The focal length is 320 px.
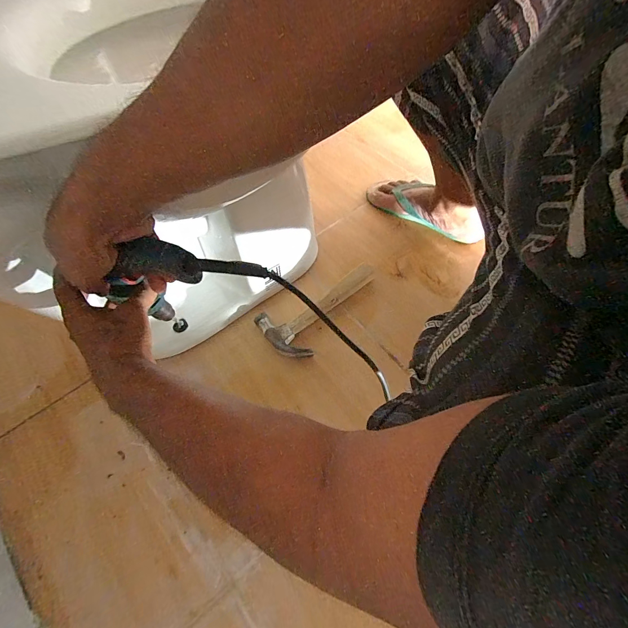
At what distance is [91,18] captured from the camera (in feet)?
1.296

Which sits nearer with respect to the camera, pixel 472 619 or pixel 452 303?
pixel 472 619

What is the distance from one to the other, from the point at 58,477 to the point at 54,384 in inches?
6.29

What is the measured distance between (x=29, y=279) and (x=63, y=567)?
1.301 ft

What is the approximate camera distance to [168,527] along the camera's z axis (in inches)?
18.08

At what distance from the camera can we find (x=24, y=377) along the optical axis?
560mm

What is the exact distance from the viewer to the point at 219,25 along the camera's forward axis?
177 millimetres

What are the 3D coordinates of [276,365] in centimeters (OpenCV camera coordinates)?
(-6.8, 9.2, 57.4)

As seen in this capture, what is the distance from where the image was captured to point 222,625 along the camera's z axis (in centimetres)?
40.6

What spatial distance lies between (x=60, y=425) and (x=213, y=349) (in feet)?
0.907

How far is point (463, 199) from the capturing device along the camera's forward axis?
606mm

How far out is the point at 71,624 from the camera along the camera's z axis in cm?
41.1

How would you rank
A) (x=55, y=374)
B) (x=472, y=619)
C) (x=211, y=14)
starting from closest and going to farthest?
1. (x=472, y=619)
2. (x=211, y=14)
3. (x=55, y=374)

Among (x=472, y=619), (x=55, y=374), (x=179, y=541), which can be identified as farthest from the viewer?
(x=55, y=374)

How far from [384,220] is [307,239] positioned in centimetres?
23.3

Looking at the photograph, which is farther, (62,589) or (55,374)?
(55,374)

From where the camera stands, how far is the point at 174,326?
57.2cm

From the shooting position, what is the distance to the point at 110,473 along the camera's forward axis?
0.493m

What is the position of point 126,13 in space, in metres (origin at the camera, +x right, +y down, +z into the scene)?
(-0.242, -0.389, 0.411)

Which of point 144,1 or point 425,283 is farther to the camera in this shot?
point 425,283

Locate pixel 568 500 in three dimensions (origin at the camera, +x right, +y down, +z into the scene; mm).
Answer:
(130, 95, 163)

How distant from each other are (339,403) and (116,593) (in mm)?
392

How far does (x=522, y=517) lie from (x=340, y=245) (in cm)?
59.2
